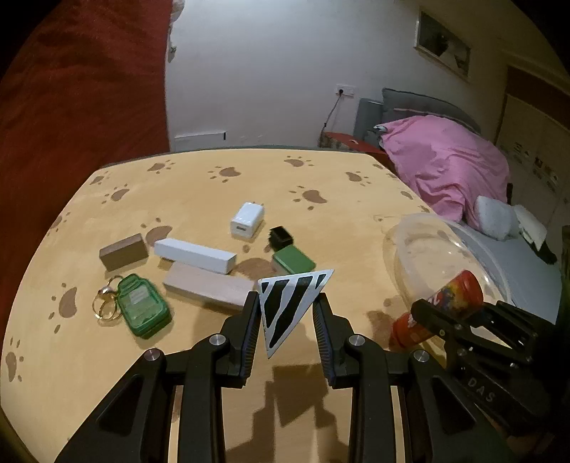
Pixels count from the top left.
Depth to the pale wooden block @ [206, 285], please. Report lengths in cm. 19.5 centimeters.
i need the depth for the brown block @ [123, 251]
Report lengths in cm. 19.9 centimeters.
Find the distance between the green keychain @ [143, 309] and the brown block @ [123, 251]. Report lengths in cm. 8.6 centimeters.
